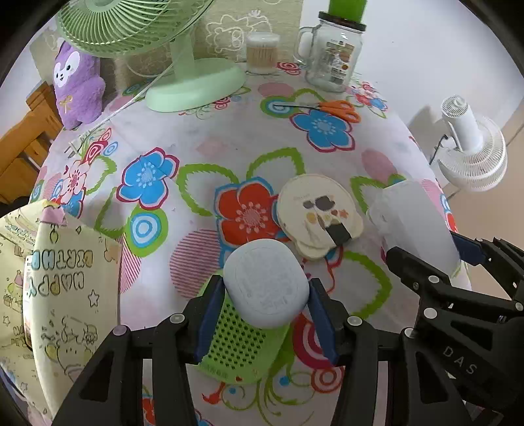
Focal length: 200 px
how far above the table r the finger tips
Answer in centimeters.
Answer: 2.4 cm
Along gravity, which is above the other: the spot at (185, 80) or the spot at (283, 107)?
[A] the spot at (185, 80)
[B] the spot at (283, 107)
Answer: [A]
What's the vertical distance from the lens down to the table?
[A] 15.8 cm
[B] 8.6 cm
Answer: [A]
